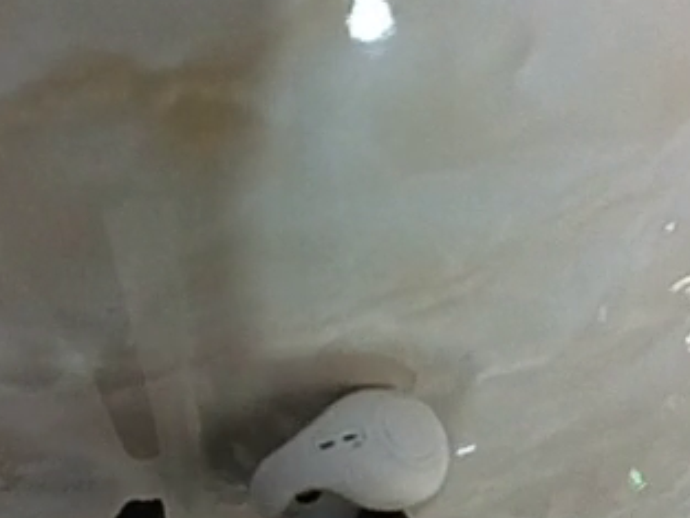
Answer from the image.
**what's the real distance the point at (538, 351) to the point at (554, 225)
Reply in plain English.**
Best guess: 24 millimetres.

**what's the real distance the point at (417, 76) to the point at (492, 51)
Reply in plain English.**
Best guess: 7 millimetres.

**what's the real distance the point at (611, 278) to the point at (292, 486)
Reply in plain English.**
Best guess: 47 millimetres.

